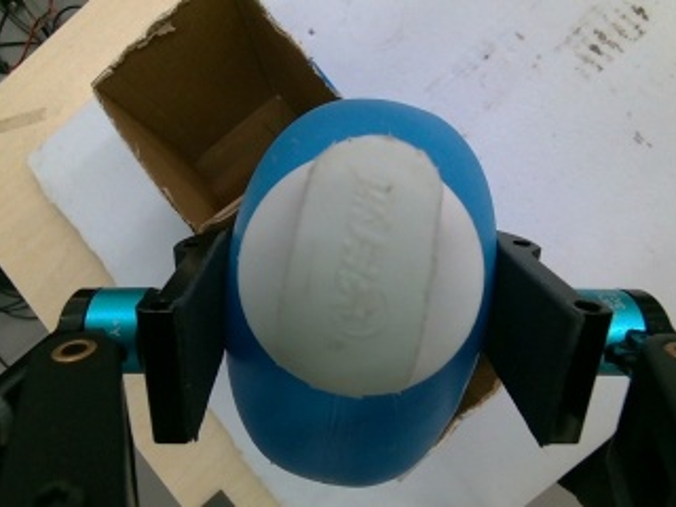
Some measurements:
Query: Depth comparison between the spot at (341, 444) and the spot at (311, 22): which is farther?
Result: the spot at (311, 22)
Query: Give me the direct distance from the spot at (161, 307) to the spot at (148, 113).
Result: 256 mm
Query: 110 mm: is the spot at (161, 307) farther than that from the camera? (yes/no)
Result: no
Query: How far away does the spot at (148, 113) sit from the point where this was shot?
Result: 291 mm
Query: Identify the one closer to the camera: the spot at (193, 43) or the spot at (537, 134).
Result: the spot at (193, 43)
Query: Guess how far the spot at (630, 334) is from the lens.
Result: 81 mm
